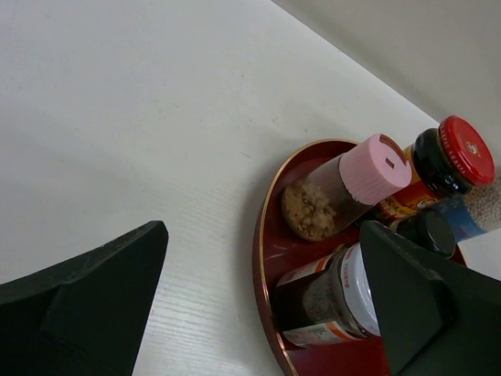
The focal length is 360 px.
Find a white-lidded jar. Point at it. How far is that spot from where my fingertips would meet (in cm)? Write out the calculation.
Where the fingertips would meet: pixel (261, 229), depth ≈ 14.9 cm
White-lidded jar: pixel (321, 299), depth ≈ 23.6 cm
Ahead = object depth − fingertip depth = 23.6 − 14.9 = 8.7 cm
Right of the fingertips ≈ 3.7 cm
Down from the fingertips ≈ 5.6 cm
Straight-line distance = √(ahead² + right² + down²) = √(8.7² + 3.7² + 5.6²) = 11.0 cm
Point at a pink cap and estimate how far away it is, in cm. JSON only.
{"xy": [376, 170], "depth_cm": 25.5}
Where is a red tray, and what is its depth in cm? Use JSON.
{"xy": [346, 372], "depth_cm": 29.7}
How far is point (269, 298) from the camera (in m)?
0.29
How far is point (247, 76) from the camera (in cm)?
39.0
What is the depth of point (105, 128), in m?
0.27
